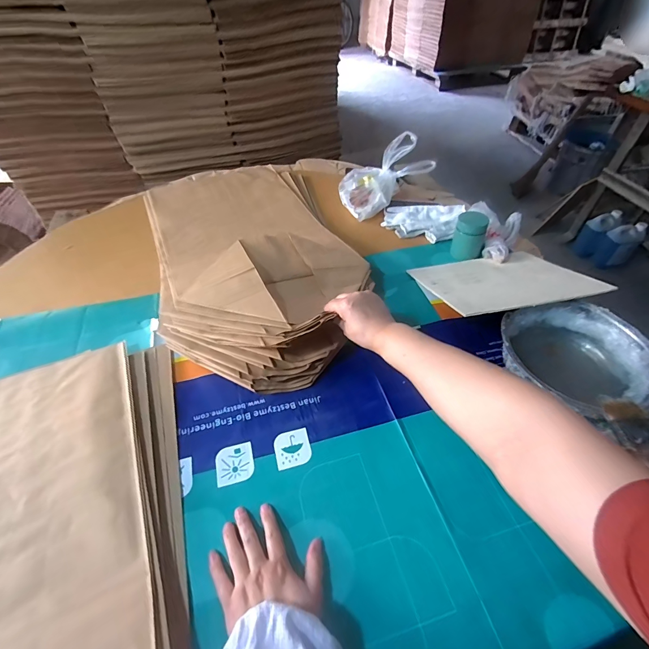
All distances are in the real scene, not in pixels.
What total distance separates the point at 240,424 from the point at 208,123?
1070 mm

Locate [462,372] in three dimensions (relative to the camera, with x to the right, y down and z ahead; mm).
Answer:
(143, 49, 363)

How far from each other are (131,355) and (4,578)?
0.30 metres

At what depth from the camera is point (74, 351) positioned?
24.22 inches

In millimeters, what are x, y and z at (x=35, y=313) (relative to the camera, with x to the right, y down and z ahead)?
(-556, -22, 676)

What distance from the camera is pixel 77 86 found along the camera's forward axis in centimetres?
101.3

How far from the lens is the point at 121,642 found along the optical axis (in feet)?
1.11

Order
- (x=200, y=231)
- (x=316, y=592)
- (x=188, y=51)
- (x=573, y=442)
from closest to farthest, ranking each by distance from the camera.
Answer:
(x=573, y=442) < (x=316, y=592) < (x=200, y=231) < (x=188, y=51)

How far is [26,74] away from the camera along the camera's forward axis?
3.162ft

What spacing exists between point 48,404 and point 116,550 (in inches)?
9.79

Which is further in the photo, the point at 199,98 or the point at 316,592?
the point at 199,98

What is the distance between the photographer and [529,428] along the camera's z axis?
29.7 centimetres

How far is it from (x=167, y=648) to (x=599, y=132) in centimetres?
285.8

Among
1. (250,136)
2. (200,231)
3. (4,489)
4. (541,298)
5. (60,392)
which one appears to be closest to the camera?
(4,489)

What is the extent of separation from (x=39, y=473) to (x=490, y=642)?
0.55 meters

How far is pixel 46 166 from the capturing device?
115.8 centimetres

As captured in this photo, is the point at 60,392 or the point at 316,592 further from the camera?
the point at 60,392

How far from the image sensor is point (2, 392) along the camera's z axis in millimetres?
526

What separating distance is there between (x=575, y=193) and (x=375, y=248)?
168.3 cm

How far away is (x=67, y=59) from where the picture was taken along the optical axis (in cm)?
94.7

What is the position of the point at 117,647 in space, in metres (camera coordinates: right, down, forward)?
(-0.193, 0.301, 0.336)

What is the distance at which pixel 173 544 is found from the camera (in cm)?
41.9

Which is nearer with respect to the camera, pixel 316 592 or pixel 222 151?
pixel 316 592
